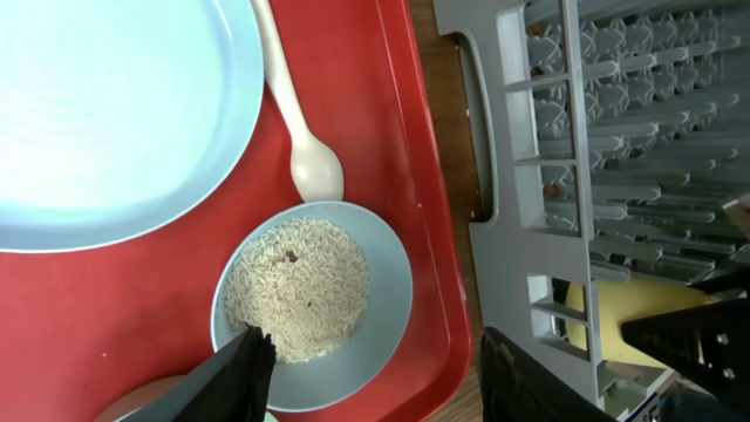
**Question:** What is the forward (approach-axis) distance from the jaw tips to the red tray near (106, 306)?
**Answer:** Estimated 8.8 cm.

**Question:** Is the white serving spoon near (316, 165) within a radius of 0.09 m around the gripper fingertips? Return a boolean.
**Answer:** false

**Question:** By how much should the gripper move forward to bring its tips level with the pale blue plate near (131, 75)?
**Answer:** About 13.6 cm.

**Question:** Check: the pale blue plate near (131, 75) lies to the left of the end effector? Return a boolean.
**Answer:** true

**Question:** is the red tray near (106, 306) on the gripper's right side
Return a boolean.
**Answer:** false

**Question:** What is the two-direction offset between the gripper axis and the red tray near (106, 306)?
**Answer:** Move 14.4 cm to the left and 6.2 cm down.

